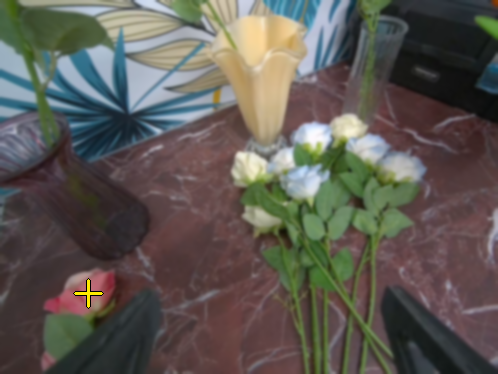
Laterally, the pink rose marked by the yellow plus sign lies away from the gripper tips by 24 cm to the left.
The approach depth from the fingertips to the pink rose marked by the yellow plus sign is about 14 cm.
